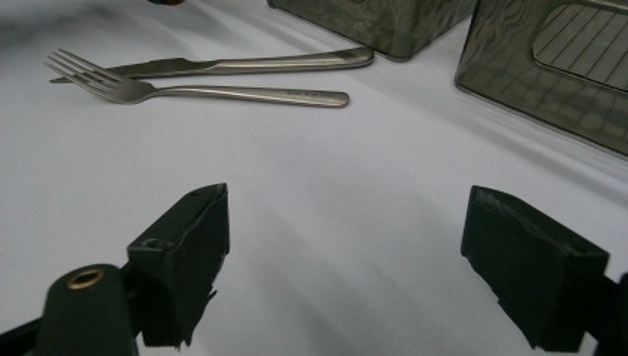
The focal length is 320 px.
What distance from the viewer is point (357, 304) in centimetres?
12.2

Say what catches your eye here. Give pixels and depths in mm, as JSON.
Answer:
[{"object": "knife", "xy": [222, 66], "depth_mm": 222}]

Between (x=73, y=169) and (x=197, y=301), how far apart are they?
0.500 feet

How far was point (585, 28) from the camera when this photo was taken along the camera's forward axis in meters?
0.23

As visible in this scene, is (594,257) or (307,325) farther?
(307,325)

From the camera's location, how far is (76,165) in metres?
0.18

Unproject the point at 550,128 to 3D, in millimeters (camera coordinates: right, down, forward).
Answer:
(127, -27, 171)

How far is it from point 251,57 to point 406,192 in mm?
155

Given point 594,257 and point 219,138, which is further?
point 219,138

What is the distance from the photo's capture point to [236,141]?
18.2 centimetres

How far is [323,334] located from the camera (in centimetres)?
11.6

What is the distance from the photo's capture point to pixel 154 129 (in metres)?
0.19

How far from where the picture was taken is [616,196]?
0.468 feet

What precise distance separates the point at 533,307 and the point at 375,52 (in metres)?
0.20

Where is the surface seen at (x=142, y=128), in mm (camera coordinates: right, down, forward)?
(-104, -30, 195)

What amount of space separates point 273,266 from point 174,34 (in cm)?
22.6

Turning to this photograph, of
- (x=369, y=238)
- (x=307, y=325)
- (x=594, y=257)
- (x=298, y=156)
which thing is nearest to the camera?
(x=594, y=257)

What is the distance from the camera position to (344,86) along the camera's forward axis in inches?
8.08
